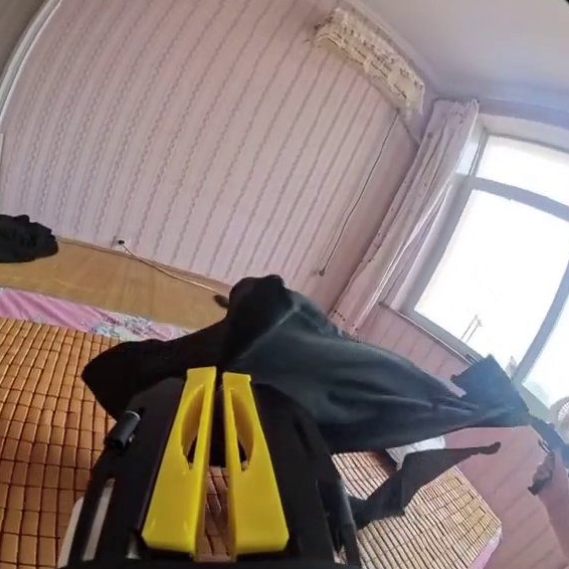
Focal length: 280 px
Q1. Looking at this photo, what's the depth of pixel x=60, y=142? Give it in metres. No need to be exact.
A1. roughly 1.22 m

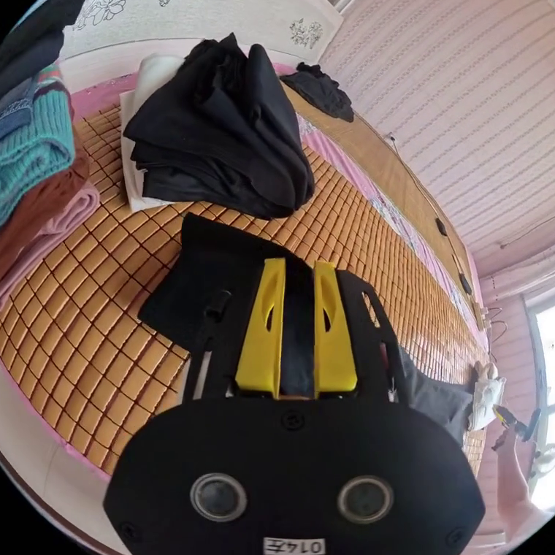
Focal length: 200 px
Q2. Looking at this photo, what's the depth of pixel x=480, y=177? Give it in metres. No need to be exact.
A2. roughly 0.94 m

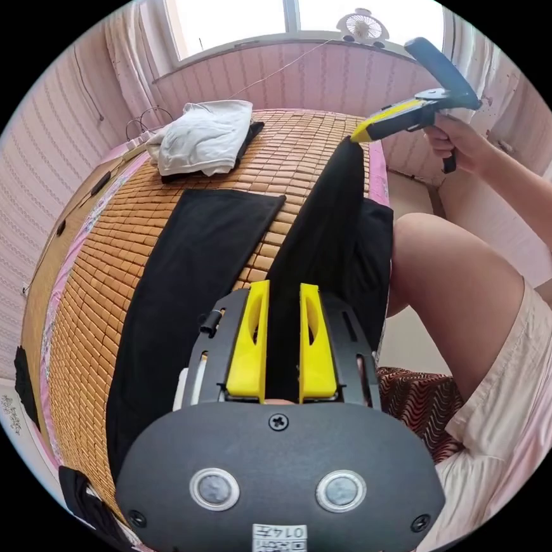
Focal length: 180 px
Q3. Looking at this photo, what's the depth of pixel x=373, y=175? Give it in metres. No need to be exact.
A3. roughly 0.34 m

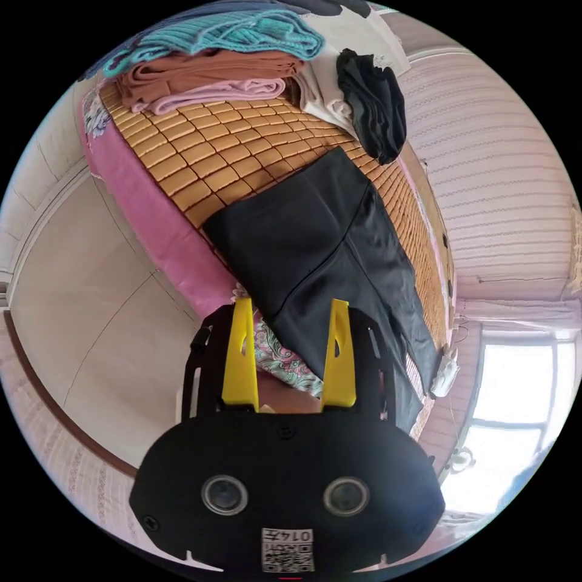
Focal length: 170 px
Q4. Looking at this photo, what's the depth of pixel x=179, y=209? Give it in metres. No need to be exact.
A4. roughly 0.14 m

